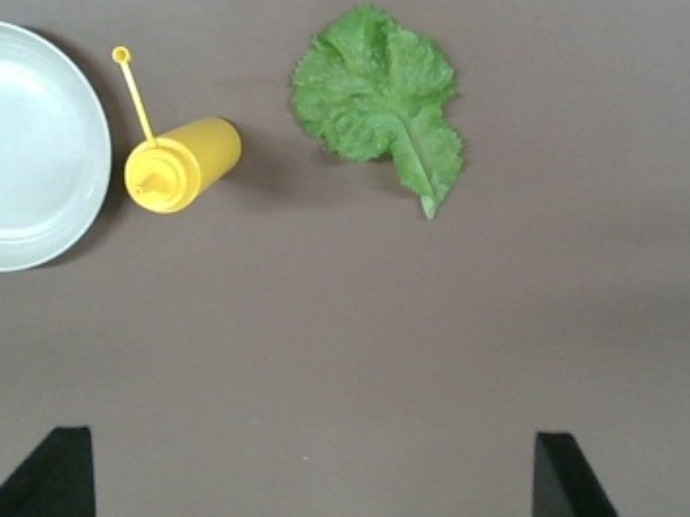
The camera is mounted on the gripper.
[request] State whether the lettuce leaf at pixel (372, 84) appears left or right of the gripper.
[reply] right
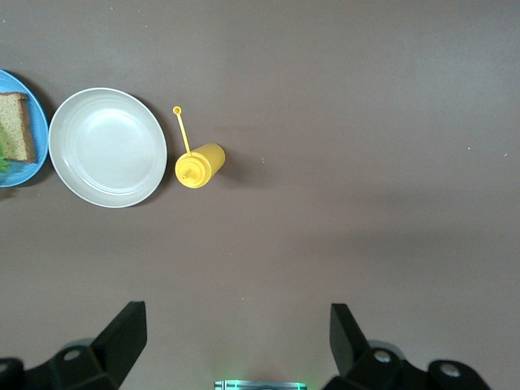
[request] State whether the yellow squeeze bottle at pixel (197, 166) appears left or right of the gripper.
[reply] left
